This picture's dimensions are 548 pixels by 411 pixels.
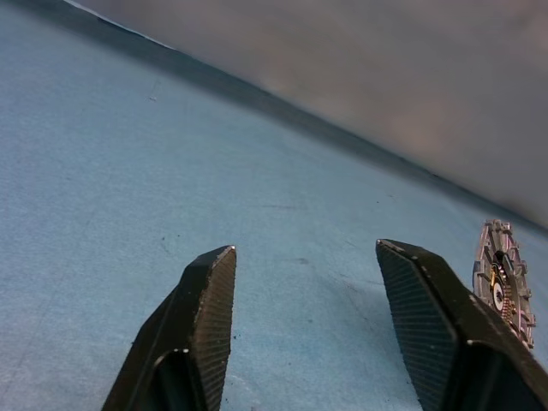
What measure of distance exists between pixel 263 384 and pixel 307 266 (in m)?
0.125

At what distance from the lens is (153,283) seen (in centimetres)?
23.4

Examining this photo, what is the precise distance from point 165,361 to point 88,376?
15.1cm

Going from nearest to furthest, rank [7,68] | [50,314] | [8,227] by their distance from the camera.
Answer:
[50,314]
[8,227]
[7,68]

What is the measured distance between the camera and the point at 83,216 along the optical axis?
24.6 centimetres

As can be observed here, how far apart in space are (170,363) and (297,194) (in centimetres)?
34.7

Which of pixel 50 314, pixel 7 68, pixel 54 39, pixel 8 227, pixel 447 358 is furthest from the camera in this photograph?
pixel 54 39

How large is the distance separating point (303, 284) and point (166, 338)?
242 mm

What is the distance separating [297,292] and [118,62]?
1.226ft

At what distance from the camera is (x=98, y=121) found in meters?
0.333

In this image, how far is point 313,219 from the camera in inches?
15.06

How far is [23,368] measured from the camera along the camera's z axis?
16.5 cm

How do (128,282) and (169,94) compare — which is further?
(169,94)

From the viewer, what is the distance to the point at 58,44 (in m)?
0.398

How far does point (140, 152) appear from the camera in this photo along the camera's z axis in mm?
330

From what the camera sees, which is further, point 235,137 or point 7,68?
point 235,137

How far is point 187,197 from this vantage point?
315 mm

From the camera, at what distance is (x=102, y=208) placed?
25.9cm

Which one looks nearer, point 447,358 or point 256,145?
point 447,358

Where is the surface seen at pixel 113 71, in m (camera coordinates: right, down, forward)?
(-0.201, -0.170, 0.414)

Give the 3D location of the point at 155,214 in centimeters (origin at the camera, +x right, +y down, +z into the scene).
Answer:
(-10.0, 0.6, 28.0)

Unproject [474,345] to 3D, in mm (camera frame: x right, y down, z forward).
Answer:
(37, 26, 62)

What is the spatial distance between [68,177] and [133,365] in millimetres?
251
